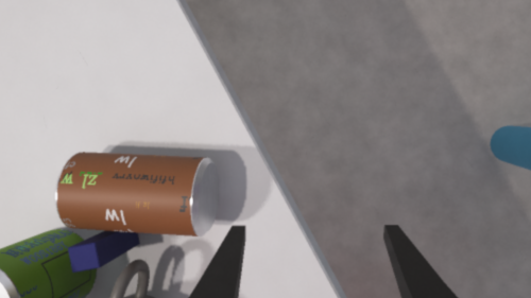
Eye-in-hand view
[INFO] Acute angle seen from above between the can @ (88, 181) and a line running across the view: 2 degrees
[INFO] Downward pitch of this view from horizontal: 78 degrees
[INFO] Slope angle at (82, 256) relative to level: 0 degrees
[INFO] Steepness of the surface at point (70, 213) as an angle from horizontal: 27 degrees
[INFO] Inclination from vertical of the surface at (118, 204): 83 degrees
